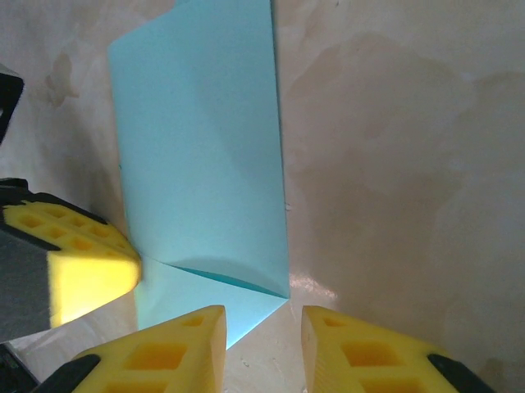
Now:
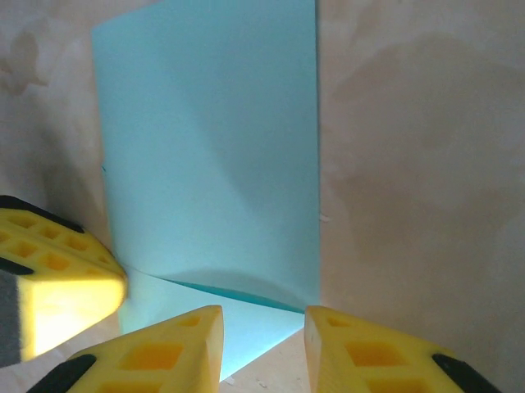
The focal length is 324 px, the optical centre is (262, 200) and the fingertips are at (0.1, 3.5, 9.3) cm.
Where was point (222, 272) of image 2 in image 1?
[213, 259]
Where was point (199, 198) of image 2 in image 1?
[192, 190]
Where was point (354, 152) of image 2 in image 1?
[308, 145]
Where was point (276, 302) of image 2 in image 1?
[254, 285]
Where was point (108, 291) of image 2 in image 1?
[124, 271]
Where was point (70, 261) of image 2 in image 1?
[92, 244]
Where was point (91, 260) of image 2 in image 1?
[111, 245]
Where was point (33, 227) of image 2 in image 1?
[64, 217]
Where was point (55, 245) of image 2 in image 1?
[81, 231]
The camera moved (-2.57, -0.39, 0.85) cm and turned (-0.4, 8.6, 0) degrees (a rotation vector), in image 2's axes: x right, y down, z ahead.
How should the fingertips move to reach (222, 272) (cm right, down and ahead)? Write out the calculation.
In image 1: (213, 259)
Lens distortion: small
Without the rotation = (213, 259) rotated by (0.4, -8.6, 0) degrees = (162, 259)
Disparity in x = 162 - 222 = -60 px
Pixels from centre = 162 - 262 = -100 px
Depth = (focal length · move right - pixels from centre · move ahead) / disparity = (324 · (-2.57) - (-100) · 0.85) / (-60) = (-832.68 - (-85)) / (-60) = -747.68 / (-60) = 12.5 cm
Right of the camera = (x - centre x) · depth / focal length = (222 - 262) · 12.5 / 324 = -1.5 cm
Down from the camera = (y - centre y) · depth / focal length = (272 - 200) · 12.5 / 324 = 2.8 cm
From the fingertips = (right, down, depth) - fingertips = (-1.5, 2.8, 12.5) - (0.1, 3.5, 9.3) = (-1.6, -0.7, 3.2) cm
Between the fingers? no
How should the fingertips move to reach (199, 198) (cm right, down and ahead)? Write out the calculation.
In image 1: (192, 190)
Lens distortion: small
Without the rotation = (192, 190) rotated by (0.4, -8.6, 0) degrees = (139, 187)
Disparity in x = 139 - 199 = -60 px
Pixels from centre = 139 - 262 = -123 px
Depth = (focal length · move right - pixels from centre · move ahead) / disparity = (324 · (-2.57) - (-123) · 0.85) / (-60) = (-832.68 - (-104.55)) / (-60) = -728.13 / (-60) = 12.1 cm
Right of the camera = (x - centre x) · depth / focal length = (199 - 262) · 12.1 / 324 = -2.4 cm
Down from the camera = (y - centre y) · depth / focal length = (198 - 200) · 12.1 / 324 = -0.1 cm
From the fingertips = (right, down, depth) - fingertips = (-2.4, -0.1, 12.1) - (0.1, 3.5, 9.3) = (-2.5, -3.6, 2.8) cm
Between the fingers? no
